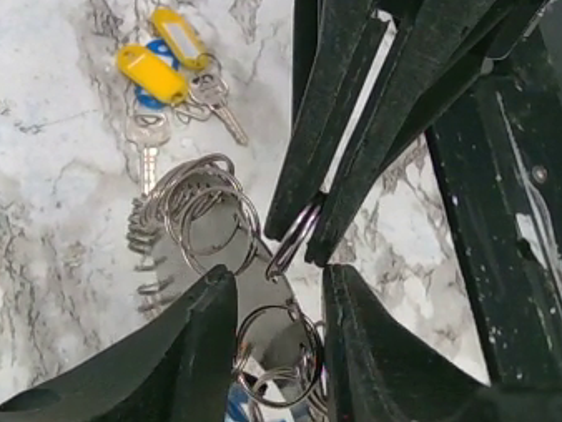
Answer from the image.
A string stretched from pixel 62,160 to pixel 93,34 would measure 86 mm.
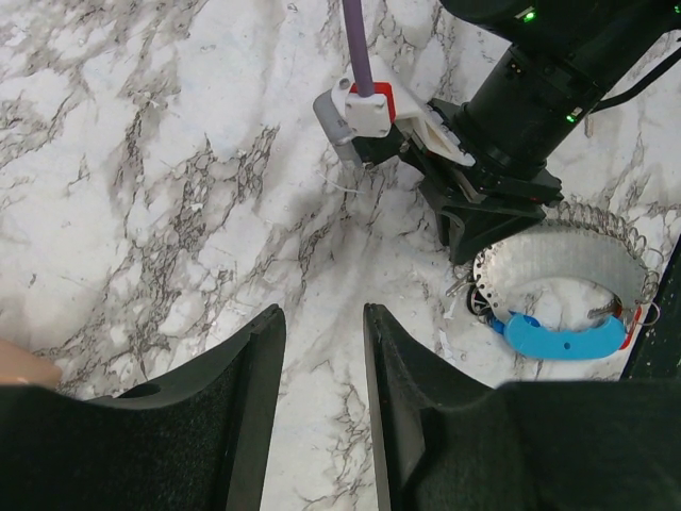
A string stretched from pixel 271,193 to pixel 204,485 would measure 285 mm.
